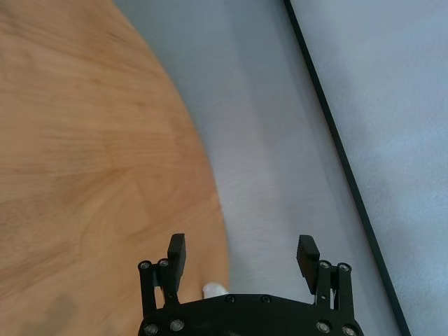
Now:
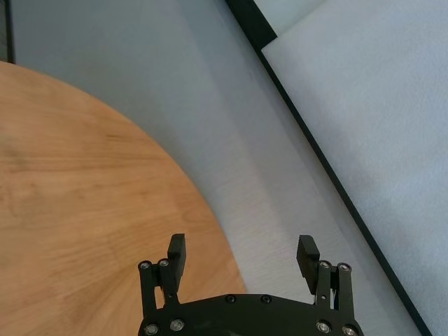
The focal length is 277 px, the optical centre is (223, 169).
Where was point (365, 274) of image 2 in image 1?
[342, 221]
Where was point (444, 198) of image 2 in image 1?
[432, 160]
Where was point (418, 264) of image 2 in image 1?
[393, 216]
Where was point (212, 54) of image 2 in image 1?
out of view
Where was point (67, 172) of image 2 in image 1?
[65, 55]
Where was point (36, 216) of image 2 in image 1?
[30, 88]
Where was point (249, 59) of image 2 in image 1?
out of view
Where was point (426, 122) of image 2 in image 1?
[434, 85]
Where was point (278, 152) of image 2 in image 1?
[281, 95]
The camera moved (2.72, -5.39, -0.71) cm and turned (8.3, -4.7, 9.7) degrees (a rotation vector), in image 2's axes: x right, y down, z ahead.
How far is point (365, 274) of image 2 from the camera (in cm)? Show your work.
Same point in image 1: (342, 221)
Lens distortion: small
Without the rotation = (342, 221) rotated by (-8.3, 4.7, -9.7) degrees = (386, 242)
Disparity in y = 242 − 274 = -32 px
Pixels from centre = 242 − 169 = 73 px
Depth = (focal length × move down − pixels from centre × move ahead) ÷ disparity = (277 × (-5.39) − 73 × (-0.71)) ÷ (-32) = (-1493.03 − (-51.83)) ÷ (-32) = -1441.2 ÷ (-32) = 45.0 cm
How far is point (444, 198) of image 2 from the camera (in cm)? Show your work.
Same point in image 1: (432, 160)
Lens distortion: small
Without the rotation = (432, 160) rotated by (-8.3, 4.7, -9.7) degrees = (468, 161)
Disparity in y = 161 − 198 = -37 px
Pixels from centre = 161 − 169 = -8 px
Depth = (focal length × move down − pixels from centre × move ahead) ÷ disparity = (277 × (-5.39) − (-8) × (-0.71)) ÷ (-37) = (-1493.03 − 5.68) ÷ (-37) = -1498.71 ÷ (-37) = 40.5 cm
